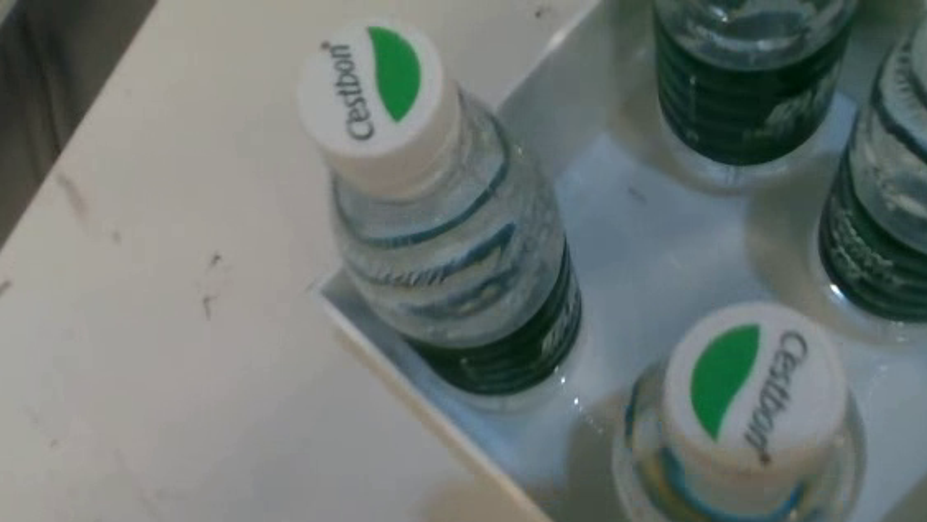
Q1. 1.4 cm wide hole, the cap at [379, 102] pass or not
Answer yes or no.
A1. no

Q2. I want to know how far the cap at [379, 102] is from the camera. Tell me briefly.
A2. Looks like 20.1 cm.

